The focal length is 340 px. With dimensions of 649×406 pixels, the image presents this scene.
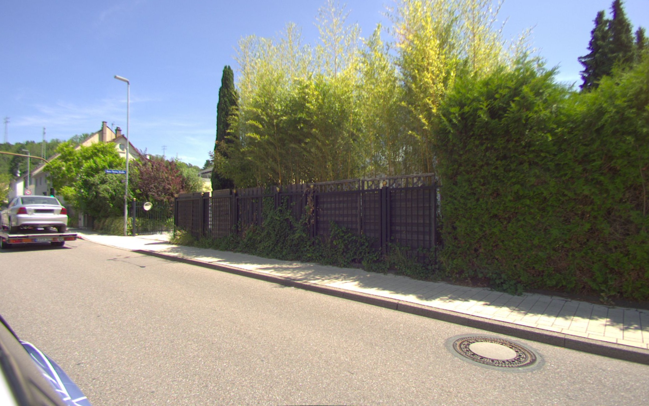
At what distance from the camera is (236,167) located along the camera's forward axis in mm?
10901

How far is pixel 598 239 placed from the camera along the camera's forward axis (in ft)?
15.8

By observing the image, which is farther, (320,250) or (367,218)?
(320,250)

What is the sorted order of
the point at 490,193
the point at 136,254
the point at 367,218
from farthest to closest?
the point at 136,254 → the point at 367,218 → the point at 490,193

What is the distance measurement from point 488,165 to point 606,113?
5.35ft

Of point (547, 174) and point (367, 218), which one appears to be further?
point (367, 218)

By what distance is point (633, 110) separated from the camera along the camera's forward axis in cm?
444

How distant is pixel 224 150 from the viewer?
11597 millimetres

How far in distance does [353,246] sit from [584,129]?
15.4 ft

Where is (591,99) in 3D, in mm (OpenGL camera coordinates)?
(4013, 1469, -4978)

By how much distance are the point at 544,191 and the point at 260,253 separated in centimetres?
706

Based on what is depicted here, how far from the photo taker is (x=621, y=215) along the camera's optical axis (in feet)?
15.3

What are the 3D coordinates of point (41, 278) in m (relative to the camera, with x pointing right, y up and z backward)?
(-6.09, -1.62, -7.38)

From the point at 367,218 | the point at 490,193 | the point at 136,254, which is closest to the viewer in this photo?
the point at 490,193

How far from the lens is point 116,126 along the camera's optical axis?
41140mm

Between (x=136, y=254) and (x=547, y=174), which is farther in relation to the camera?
(x=136, y=254)

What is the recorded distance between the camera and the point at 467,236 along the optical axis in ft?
19.5

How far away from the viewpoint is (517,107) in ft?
17.2

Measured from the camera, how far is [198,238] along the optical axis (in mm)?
11833

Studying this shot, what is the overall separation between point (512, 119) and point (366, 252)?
3.87 meters

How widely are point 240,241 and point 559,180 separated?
27.8ft

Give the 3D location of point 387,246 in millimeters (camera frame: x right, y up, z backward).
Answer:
(1451, -933, -7239)

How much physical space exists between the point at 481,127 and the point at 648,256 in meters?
2.78
